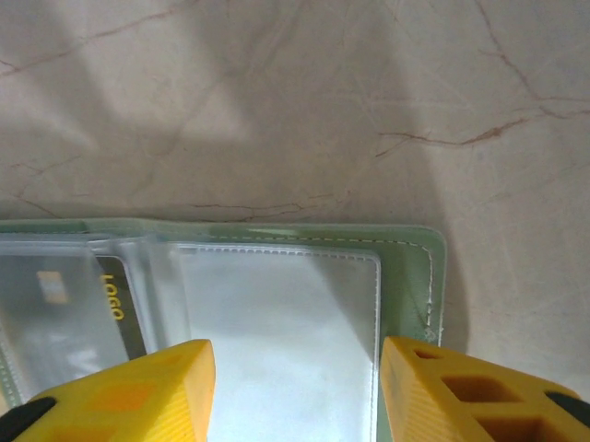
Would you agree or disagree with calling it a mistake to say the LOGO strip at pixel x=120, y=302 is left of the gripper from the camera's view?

disagree

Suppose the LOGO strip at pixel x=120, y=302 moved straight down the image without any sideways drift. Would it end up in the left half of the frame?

yes

